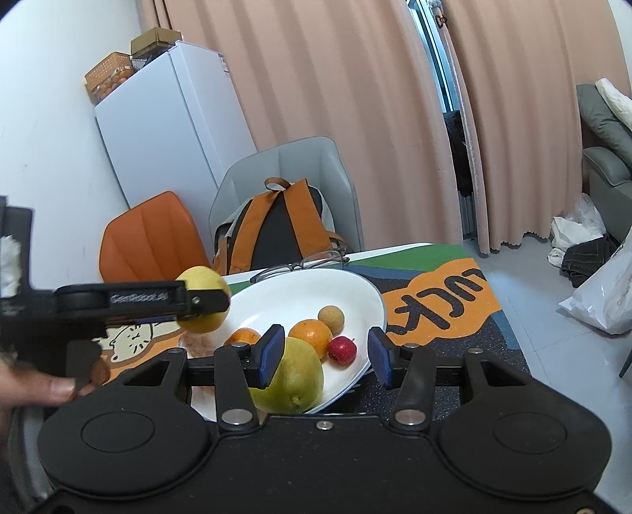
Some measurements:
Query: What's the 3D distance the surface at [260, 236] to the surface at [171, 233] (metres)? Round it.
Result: 0.53 metres.
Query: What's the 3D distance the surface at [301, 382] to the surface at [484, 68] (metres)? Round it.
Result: 1.52 metres.
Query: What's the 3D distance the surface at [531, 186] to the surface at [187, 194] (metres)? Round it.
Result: 1.70 metres.
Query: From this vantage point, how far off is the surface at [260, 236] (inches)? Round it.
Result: 28 inches.
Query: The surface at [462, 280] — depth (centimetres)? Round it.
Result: 30 centimetres.
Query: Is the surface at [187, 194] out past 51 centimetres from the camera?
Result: Yes.
